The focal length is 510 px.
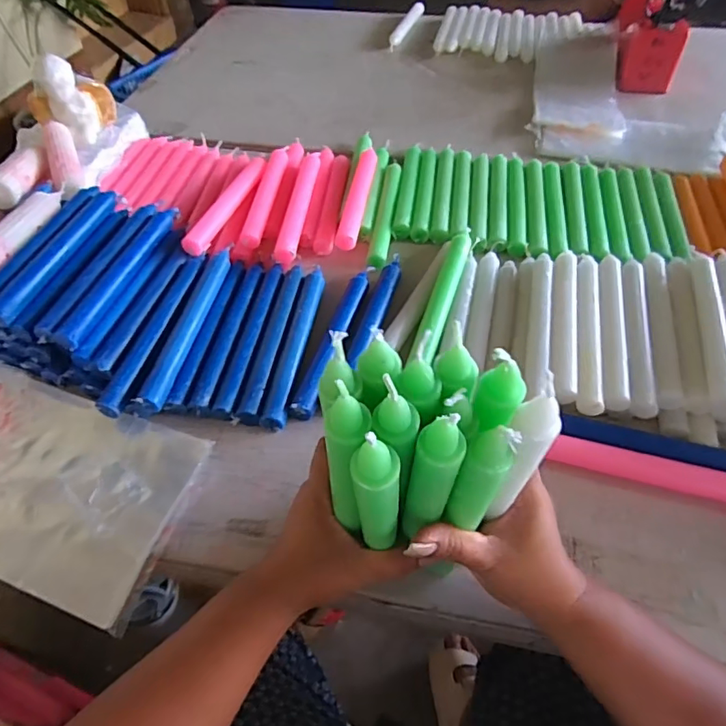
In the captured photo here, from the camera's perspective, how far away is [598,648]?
1.002 feet

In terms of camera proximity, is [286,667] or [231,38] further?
[231,38]

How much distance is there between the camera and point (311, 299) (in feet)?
1.800

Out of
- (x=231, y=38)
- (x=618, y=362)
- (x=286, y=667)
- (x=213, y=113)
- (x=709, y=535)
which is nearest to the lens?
(x=709, y=535)

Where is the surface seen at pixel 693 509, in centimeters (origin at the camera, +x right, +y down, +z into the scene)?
(26.6, 11.8, 41.4)

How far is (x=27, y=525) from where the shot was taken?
40.6 centimetres

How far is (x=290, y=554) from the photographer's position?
33.8 cm

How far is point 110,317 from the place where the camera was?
0.503 metres

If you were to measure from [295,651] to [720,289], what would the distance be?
0.596 m

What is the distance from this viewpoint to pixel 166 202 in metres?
0.654

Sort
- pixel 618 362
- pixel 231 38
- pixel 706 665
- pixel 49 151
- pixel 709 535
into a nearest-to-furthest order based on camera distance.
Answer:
pixel 706 665 < pixel 709 535 < pixel 618 362 < pixel 49 151 < pixel 231 38

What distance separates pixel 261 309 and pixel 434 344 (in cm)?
18.2

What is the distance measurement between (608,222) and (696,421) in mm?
288

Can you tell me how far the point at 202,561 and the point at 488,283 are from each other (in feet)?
1.274

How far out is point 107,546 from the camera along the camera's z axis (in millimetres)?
404

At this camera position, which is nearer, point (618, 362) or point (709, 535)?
point (709, 535)

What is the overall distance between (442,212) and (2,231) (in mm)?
481

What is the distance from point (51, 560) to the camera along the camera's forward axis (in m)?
0.396

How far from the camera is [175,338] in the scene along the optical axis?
500 millimetres

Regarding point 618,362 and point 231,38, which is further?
point 231,38

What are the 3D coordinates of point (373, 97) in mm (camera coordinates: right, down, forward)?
(18, -465, 904)

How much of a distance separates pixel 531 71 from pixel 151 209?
0.724 metres

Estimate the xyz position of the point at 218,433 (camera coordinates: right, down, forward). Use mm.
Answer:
(-129, 63, 460)
